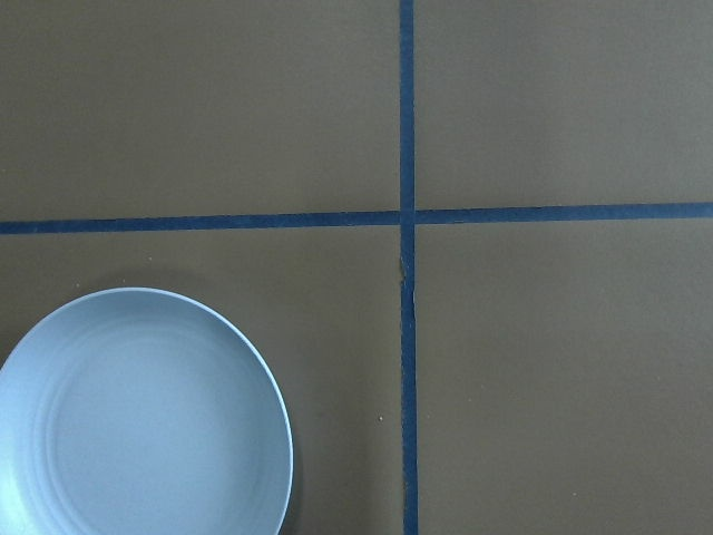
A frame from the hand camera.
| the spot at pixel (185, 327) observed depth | 0.373 m |
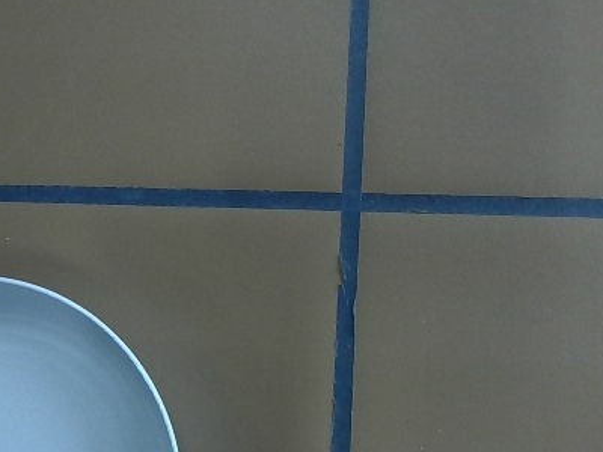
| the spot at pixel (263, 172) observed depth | 0.386 m |
